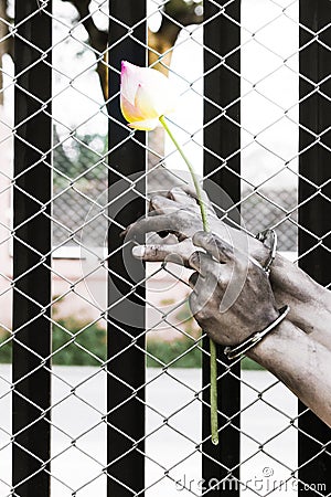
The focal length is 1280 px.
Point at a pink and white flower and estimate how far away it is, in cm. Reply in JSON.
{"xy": [145, 96], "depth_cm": 116.2}
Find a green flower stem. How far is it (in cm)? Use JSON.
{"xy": [205, 229], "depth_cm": 118.7}
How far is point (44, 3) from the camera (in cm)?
133.1
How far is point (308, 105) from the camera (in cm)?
134.5
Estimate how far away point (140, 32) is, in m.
1.336
